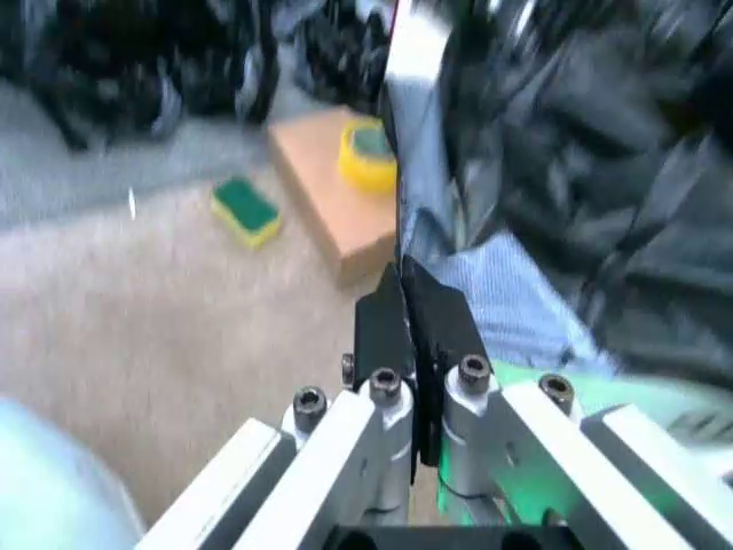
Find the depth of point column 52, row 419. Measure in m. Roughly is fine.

0.43

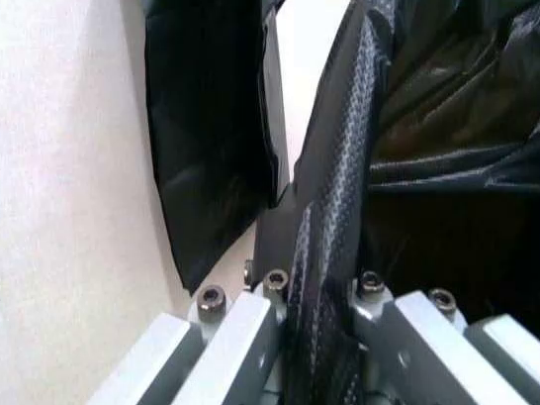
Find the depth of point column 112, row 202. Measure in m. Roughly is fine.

0.36

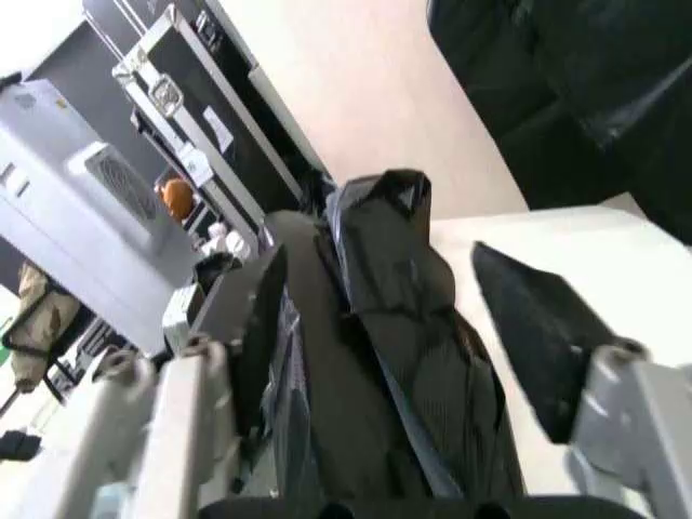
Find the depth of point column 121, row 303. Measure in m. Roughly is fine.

1.46

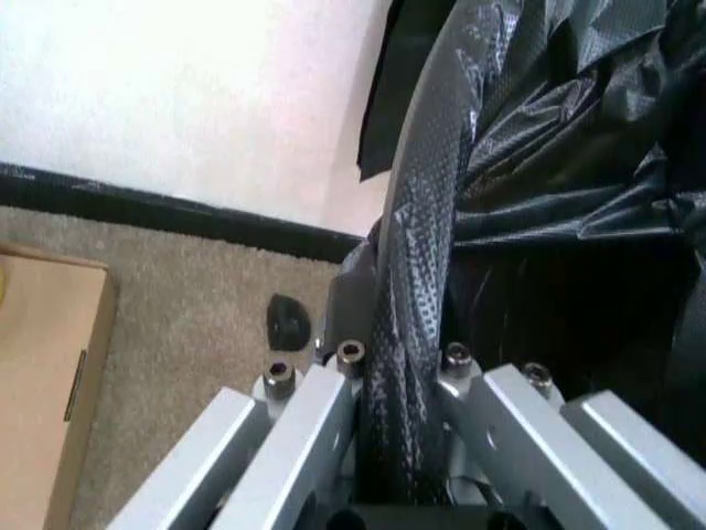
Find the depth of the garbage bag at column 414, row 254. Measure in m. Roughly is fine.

0.09

